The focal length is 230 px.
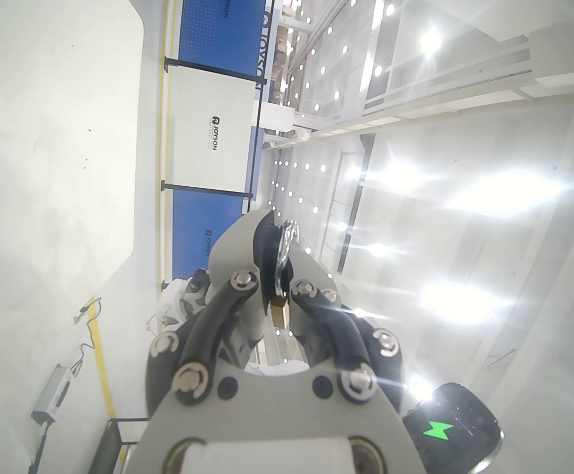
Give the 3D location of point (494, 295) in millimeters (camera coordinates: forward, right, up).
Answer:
(2265, 2153, -613)

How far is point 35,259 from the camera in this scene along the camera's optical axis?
0.906 feet

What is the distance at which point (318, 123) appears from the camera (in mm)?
5639

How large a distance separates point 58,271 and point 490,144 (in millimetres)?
3395

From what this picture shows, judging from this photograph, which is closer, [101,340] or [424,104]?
[101,340]

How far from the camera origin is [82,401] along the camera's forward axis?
4.650ft

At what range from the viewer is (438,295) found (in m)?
2.922

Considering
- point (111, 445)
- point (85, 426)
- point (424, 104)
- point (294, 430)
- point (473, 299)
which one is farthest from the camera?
point (424, 104)

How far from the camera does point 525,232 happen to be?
1.994m

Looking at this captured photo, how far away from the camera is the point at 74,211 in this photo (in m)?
0.352

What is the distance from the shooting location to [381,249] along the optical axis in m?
4.028

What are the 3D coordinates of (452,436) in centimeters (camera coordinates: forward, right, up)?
(42.7, 33.4, -40.4)

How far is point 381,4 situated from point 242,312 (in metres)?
5.570

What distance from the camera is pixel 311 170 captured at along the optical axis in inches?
263.80

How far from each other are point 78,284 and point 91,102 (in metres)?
0.325

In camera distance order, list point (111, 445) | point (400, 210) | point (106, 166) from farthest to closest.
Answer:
1. point (400, 210)
2. point (111, 445)
3. point (106, 166)

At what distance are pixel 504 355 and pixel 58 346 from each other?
367.3 centimetres

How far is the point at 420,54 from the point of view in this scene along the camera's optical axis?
3.075m

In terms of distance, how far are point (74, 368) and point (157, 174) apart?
87.17 inches

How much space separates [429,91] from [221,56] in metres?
2.804

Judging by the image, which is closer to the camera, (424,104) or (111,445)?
(111,445)

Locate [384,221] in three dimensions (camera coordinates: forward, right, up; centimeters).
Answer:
(394.2, 170.5, 27.2)

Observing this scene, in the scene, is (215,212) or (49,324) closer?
(49,324)
